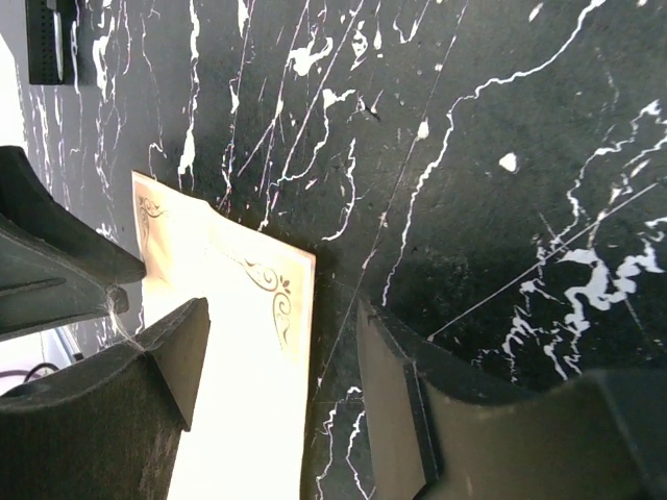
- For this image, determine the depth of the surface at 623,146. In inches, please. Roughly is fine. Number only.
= 4
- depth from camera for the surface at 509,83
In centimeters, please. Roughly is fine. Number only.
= 11
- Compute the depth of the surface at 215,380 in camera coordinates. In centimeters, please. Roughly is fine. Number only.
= 26
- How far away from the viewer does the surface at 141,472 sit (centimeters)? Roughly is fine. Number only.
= 8
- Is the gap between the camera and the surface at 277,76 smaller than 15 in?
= Yes
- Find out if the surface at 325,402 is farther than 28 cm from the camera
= No
